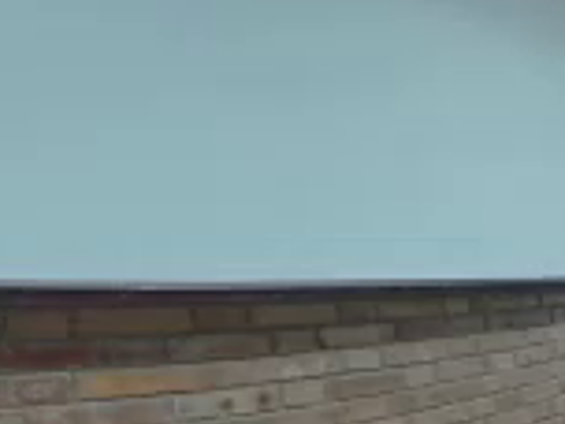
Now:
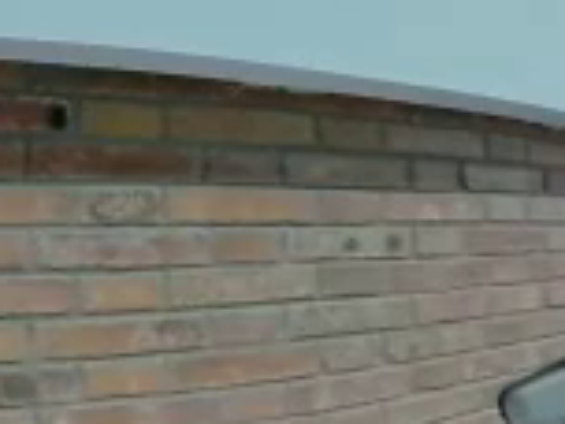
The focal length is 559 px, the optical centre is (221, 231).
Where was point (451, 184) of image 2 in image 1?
[310, 346]
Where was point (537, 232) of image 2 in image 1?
[395, 374]
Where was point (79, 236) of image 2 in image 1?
[9, 414]
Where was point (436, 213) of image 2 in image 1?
[299, 371]
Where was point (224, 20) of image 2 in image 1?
[107, 253]
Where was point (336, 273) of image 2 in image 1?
out of view
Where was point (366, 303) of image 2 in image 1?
out of view
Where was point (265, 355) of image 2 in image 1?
out of view
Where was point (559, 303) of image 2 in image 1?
out of view
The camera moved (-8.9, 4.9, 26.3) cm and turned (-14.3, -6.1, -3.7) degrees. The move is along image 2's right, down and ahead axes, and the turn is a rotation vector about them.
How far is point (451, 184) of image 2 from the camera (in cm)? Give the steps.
In image 1: (310, 346)
Lens distortion: too large to triangulate
Depth ~ 96.0 cm
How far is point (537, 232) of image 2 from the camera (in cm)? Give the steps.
In image 1: (395, 374)
Lens distortion: too large to triangulate
Depth ~ 105.1 cm
